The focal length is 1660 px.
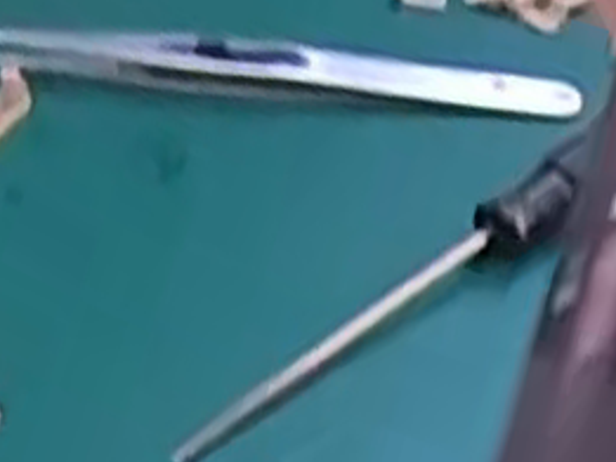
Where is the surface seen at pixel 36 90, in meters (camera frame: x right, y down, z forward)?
(-0.055, -0.029, 0.340)

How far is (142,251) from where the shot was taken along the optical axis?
309 millimetres

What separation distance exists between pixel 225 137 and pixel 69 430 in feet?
0.263

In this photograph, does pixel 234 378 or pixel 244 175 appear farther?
pixel 244 175

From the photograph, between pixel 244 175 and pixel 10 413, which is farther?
pixel 244 175

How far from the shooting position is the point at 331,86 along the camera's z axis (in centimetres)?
33.9

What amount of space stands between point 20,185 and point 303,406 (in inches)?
3.14

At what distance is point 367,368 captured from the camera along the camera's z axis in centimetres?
27.8

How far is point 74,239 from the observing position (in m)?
0.309

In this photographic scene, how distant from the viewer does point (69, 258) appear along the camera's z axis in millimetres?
304

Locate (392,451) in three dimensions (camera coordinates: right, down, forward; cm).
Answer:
(1.4, 3.6, 27.0)

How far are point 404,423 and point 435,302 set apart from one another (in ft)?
0.082

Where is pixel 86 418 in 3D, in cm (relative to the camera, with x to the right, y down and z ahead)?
(-3.7, 3.1, 27.7)

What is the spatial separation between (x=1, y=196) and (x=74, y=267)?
2.4cm

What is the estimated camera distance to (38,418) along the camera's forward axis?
0.907ft

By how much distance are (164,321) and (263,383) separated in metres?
0.024

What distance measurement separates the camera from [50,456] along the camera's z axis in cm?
27.2

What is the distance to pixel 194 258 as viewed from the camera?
307 mm

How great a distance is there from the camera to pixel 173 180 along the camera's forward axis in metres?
0.324
